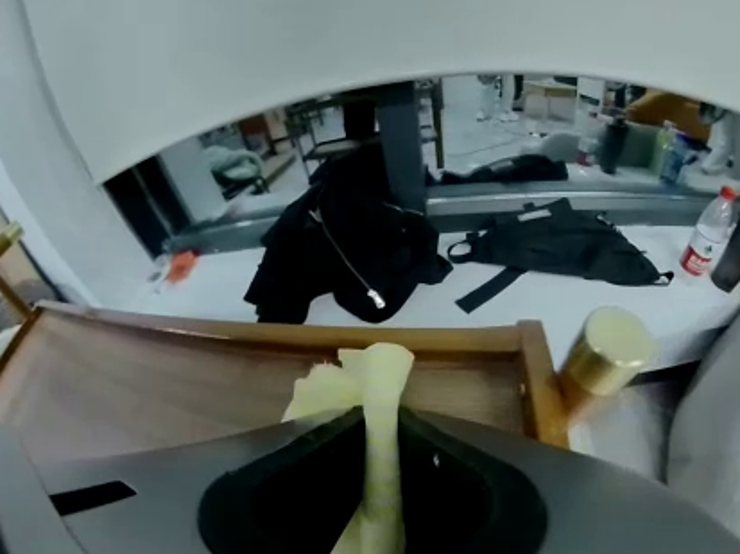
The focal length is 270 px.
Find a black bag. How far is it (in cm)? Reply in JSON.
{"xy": [344, 241], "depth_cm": 54.7}
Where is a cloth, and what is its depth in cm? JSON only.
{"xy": [325, 384], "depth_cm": 12.6}
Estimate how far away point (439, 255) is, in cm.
56.0
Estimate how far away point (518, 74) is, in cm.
34.3
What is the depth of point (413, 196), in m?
0.562
